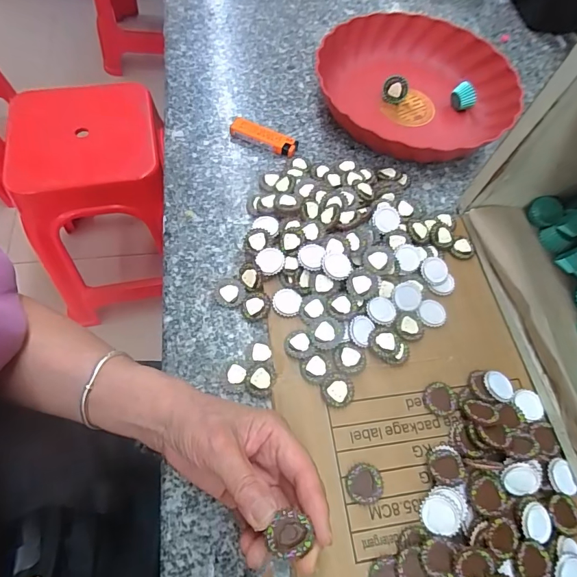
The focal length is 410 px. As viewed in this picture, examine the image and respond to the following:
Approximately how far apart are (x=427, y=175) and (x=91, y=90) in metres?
0.737

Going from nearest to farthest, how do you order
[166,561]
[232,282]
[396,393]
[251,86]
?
[166,561]
[396,393]
[232,282]
[251,86]

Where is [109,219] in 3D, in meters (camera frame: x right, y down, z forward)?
(-0.558, -0.215, 1.279)

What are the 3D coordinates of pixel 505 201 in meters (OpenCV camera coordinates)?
(0.228, -0.091, 0.431)

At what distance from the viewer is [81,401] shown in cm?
30.3

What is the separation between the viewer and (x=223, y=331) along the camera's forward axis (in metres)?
0.375

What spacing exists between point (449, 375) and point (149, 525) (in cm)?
31.0

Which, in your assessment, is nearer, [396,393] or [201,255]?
[396,393]

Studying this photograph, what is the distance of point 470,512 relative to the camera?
302mm

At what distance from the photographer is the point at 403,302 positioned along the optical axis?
1.258 ft

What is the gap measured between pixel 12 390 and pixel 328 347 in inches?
9.77

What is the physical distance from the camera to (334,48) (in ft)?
1.669

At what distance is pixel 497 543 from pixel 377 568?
0.085 metres

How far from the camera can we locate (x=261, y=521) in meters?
0.231

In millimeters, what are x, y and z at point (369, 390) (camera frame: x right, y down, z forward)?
(69, 87, 349)

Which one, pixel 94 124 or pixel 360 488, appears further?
pixel 94 124

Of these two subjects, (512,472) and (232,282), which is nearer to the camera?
(512,472)

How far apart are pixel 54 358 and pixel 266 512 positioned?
0.194 metres

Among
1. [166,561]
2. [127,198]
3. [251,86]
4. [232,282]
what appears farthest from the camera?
[127,198]

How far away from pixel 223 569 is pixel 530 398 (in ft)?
0.928

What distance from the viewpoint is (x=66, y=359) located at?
0.307 metres

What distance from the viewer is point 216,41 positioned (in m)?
0.568

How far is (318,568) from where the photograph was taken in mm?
289
